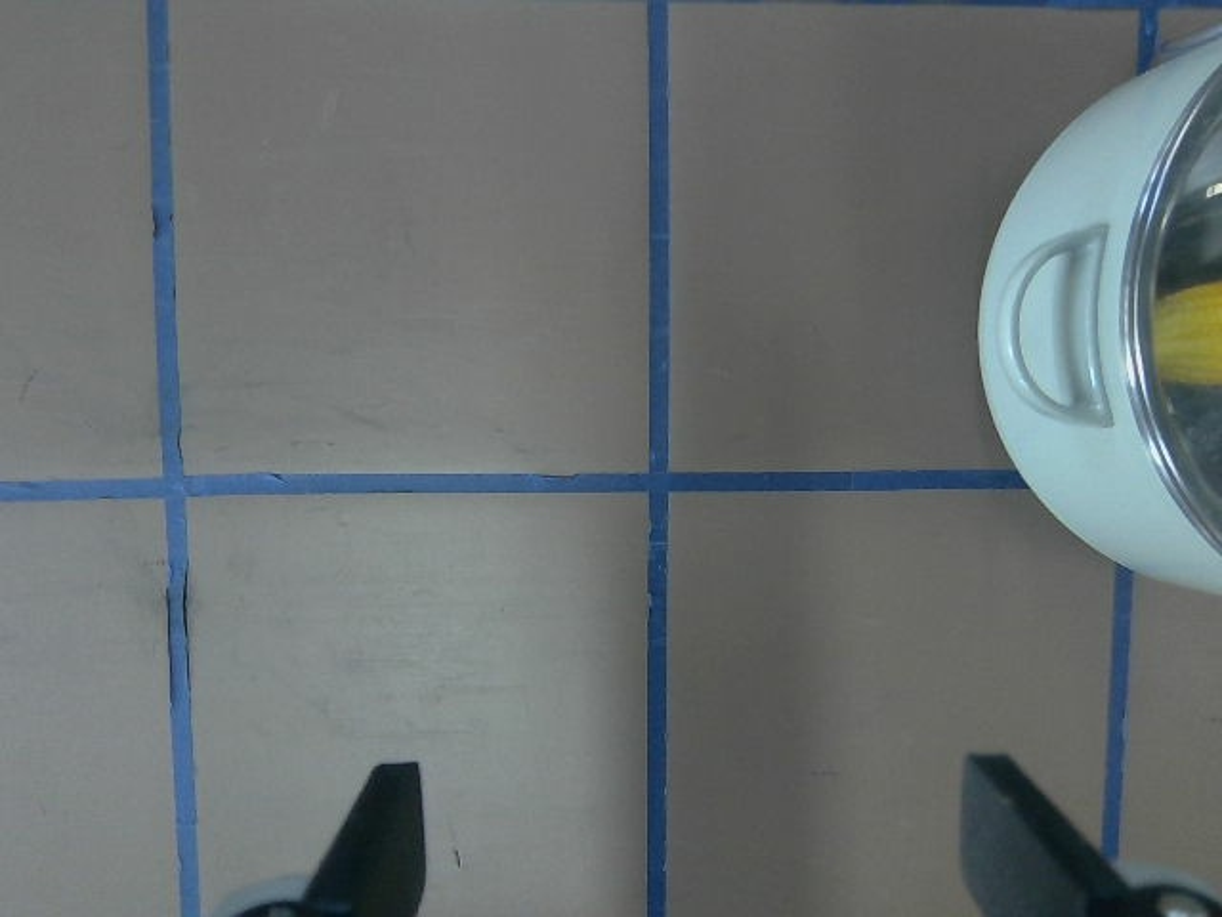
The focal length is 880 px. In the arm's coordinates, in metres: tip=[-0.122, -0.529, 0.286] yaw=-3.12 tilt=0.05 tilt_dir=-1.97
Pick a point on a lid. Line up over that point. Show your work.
Lid: pixel (1190, 262)
Where the gripper would land: (630, 541)
Error right in the picture ≈ 0.247 m
Error up in the picture ≈ 0.128 m
Picture right, in the arm's axes = (cos(yaw), sin(yaw)) = (cos(-3.12), sin(-3.12)) = (-1.000, -0.022)
Picture up, in the arm's axes = (-sin(yaw), cos(yaw)) = (0.022, -1.000)
Move = error right × picture right + error up × picture up = 0.247 × (-1.000, -0.022) + 0.128 × (0.022, -1.000) = (-0.244, -0.133) m
Target = tip + move = (-0.122, -0.529) + (-0.244, -0.133) = (-0.366, -0.662) m
Distance to move = √((-0.244)² + (-0.133)²) = 0.278 m
Lined up to begin with (within 0.02 m)? 0.278 ≥ 0.02, so no
